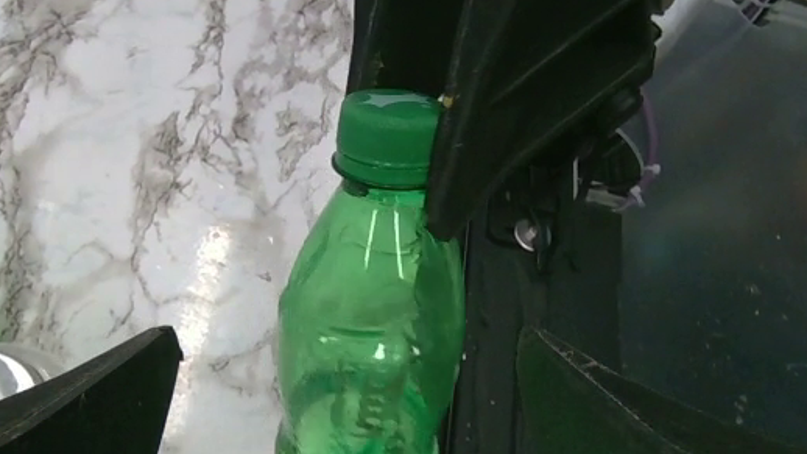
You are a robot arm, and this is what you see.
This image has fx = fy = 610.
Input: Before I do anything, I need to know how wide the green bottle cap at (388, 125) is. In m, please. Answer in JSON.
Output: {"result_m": 0.025}
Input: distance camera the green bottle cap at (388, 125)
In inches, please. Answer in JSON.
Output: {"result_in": 5.9}
